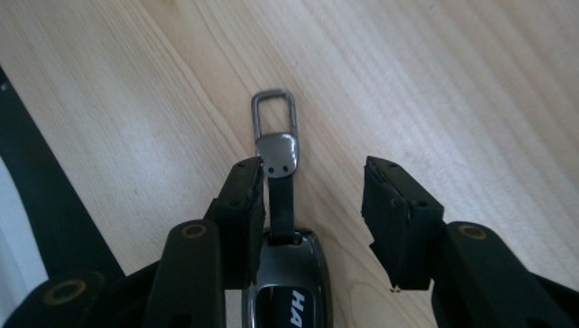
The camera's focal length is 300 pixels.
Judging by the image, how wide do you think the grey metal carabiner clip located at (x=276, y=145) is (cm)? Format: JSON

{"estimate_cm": 2.1}

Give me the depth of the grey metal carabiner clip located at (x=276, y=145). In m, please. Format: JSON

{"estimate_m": 0.140}

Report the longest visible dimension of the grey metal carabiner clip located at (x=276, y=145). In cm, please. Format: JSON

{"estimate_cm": 4.3}

